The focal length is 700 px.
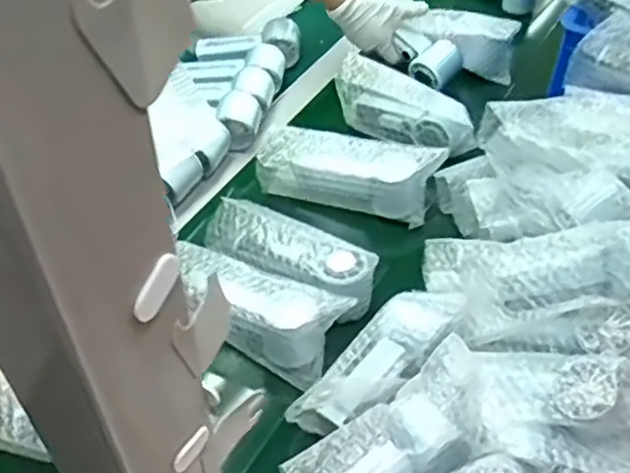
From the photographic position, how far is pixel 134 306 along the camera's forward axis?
167mm

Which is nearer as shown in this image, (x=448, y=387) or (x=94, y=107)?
(x=94, y=107)

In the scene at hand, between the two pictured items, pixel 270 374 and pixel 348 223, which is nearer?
pixel 270 374

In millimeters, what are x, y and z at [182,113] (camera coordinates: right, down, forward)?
(-165, -152, 882)

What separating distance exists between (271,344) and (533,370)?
0.244m

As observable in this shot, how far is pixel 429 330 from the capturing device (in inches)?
25.77

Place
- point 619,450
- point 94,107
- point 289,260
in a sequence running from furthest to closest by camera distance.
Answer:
point 289,260
point 619,450
point 94,107

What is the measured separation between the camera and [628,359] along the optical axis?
0.584m

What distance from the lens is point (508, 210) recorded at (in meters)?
0.779

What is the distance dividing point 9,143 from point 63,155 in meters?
0.011

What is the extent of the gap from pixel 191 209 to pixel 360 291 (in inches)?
9.92

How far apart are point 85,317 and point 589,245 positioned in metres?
0.557

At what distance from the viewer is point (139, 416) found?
0.190 m

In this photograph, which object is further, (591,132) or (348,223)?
(348,223)

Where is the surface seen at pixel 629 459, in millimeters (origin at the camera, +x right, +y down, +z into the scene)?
(262, 186, 579)

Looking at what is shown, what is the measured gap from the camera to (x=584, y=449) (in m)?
0.578

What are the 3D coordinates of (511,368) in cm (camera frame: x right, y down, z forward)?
(17.5, 11.8, 62.2)

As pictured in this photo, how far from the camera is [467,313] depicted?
67.9cm

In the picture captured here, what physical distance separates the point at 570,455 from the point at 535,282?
15.4 cm

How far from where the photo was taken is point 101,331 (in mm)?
159

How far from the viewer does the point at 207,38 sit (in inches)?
42.71

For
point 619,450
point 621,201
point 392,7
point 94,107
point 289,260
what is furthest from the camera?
point 392,7

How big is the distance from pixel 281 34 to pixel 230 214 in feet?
1.231
